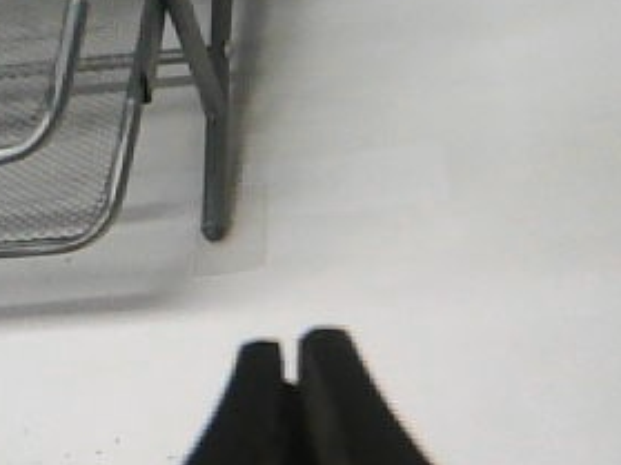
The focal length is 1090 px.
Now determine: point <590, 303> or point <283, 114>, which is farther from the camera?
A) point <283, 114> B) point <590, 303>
A) point <283, 114>
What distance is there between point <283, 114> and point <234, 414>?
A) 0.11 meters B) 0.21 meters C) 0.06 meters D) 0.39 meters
D) 0.39 meters
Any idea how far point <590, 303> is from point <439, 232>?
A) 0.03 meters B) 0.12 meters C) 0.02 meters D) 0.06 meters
D) 0.06 meters
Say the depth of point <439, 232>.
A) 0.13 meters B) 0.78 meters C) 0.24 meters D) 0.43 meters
D) 0.43 meters
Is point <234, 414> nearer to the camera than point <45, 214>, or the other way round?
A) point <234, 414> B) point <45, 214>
A) point <234, 414>
